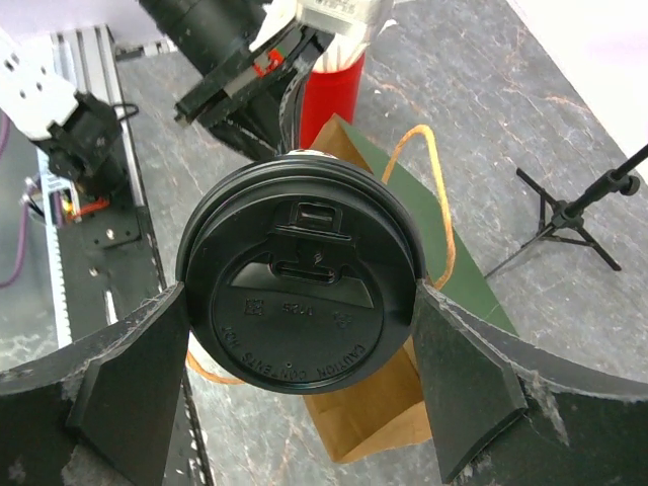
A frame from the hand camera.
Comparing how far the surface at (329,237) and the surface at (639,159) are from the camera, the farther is the surface at (639,159).
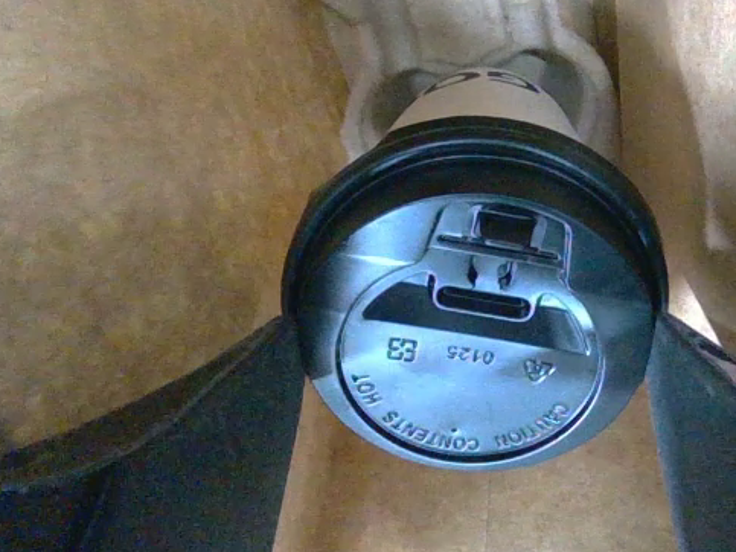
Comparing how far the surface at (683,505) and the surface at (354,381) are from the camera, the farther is the surface at (354,381).
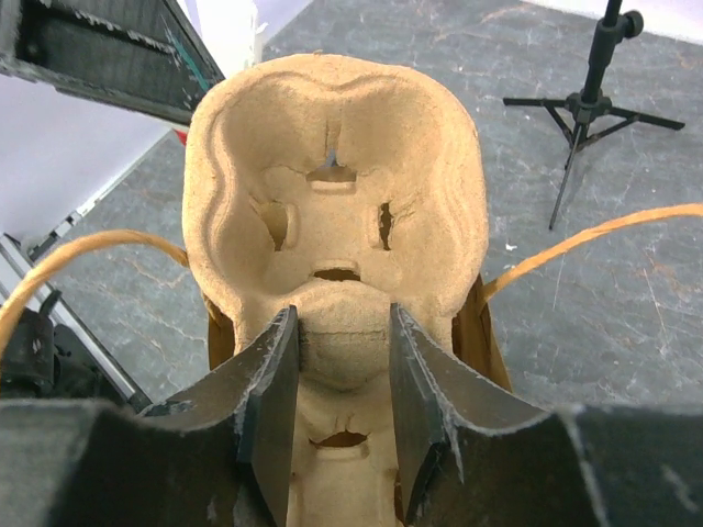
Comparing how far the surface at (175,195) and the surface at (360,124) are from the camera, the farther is the surface at (175,195).
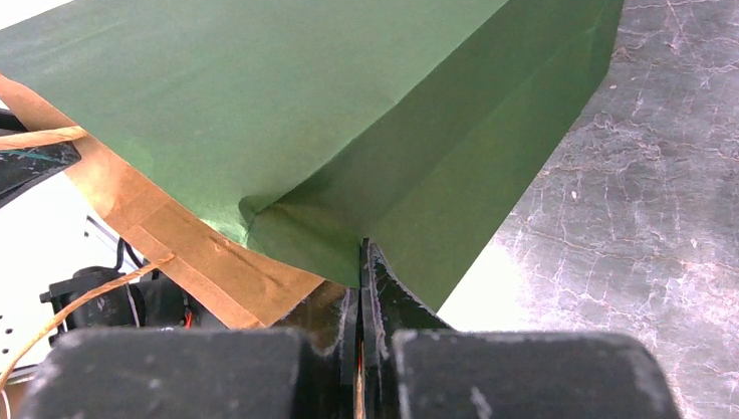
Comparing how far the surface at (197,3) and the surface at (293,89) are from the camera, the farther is the surface at (197,3).
